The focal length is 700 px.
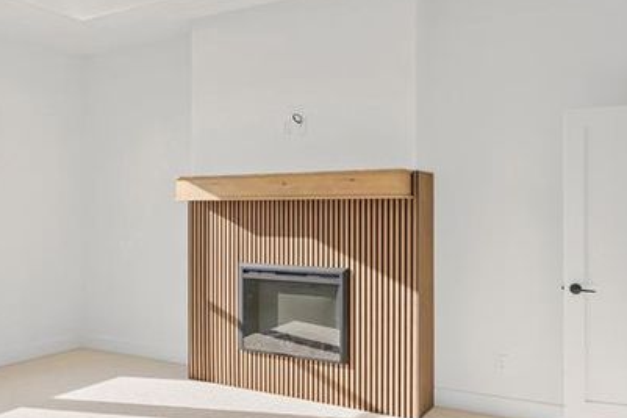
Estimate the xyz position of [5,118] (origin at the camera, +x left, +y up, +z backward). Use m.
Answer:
(2.69, 0.80, -5.76)

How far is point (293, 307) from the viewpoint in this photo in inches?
206

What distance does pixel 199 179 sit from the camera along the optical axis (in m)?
5.47

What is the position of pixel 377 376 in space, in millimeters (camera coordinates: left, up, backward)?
(-404, -1126, -4806)

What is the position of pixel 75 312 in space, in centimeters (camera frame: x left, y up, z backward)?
(233, -101, -652)

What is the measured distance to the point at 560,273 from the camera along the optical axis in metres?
4.66

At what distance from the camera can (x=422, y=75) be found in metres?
4.89

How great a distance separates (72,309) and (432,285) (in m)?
3.50

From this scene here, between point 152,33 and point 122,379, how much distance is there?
294 centimetres

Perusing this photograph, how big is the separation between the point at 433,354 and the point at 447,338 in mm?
145

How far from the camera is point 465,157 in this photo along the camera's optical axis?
4.93 metres

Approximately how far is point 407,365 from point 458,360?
0.44 metres

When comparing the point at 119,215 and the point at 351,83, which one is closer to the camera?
the point at 351,83

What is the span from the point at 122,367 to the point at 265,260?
166 cm

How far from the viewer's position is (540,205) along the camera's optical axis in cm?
473

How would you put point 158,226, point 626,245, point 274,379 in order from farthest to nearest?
point 158,226, point 274,379, point 626,245

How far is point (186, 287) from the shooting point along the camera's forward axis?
19.8 ft

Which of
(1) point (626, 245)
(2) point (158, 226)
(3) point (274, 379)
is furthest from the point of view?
(2) point (158, 226)

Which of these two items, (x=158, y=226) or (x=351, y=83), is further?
(x=158, y=226)

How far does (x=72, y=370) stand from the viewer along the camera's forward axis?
5.59 m

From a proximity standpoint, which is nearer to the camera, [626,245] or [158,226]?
[626,245]

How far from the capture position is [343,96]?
5.01 metres

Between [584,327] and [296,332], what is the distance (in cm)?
188
